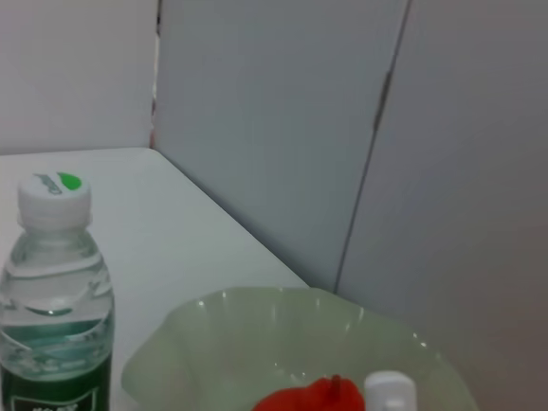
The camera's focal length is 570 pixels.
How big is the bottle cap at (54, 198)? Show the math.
Physical span ≈ 2.9 cm
Opposite edges: (54, 172), (54, 230)
Span in the image = 230 - 172 = 58 px
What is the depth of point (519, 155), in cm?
36.7
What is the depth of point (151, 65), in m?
0.781
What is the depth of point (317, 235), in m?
0.550
